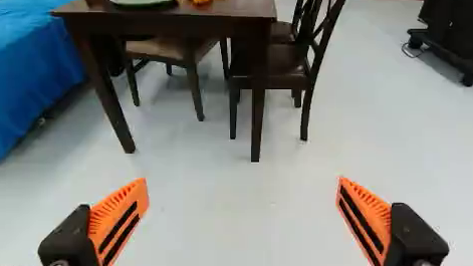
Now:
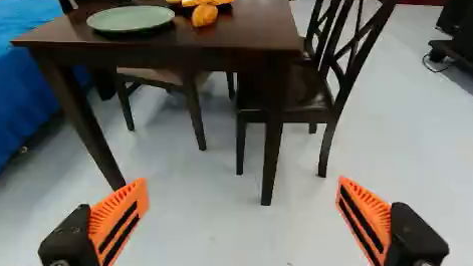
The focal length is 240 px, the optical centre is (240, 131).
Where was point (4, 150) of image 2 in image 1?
[28, 117]
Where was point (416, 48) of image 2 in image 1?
[397, 37]
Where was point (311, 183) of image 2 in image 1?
[295, 146]
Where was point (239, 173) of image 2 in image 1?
[232, 137]
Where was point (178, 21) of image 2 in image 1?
[180, 1]
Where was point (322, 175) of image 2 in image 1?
[304, 138]
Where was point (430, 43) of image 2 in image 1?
[409, 32]
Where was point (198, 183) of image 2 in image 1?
[197, 145]
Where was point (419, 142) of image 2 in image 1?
[390, 113]
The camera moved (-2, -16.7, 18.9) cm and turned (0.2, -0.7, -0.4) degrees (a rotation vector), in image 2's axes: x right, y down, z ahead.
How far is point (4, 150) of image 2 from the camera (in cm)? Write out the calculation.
Match in image 1: (28, 117)
Lens distortion: small
Corrected for the turn = (28, 117) rotated by (-0.2, 0.7, 0.4) degrees = (33, 117)
Shift in y = 117 − 150 = -33 px
Pixels from centre = 117 − 131 = -14 px
Depth = (focal length × move down − pixels from centre × move ahead) ÷ shift = (240 × (-16.7) − (-14) × 18.9) ÷ (-33) = (-4008 − (-264.6)) ÷ (-33) = -3743.4 ÷ (-33) = 113.4 cm
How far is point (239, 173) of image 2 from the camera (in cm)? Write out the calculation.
Match in image 1: (232, 137)
Lens distortion: small
Corrected for the turn = (232, 137) rotated by (-0.2, 0.7, 0.4) degrees = (235, 138)
Shift in y = 138 − 173 = -35 px
Pixels from centre = 138 − 131 = 7 px
Depth = (focal length × move down − pixels from centre × move ahead) ÷ shift = (240 × (-16.7) − 7 × 18.9) ÷ (-35) = (-4008 − 132.3) ÷ (-35) = -4140.3 ÷ (-35) = 118.3 cm
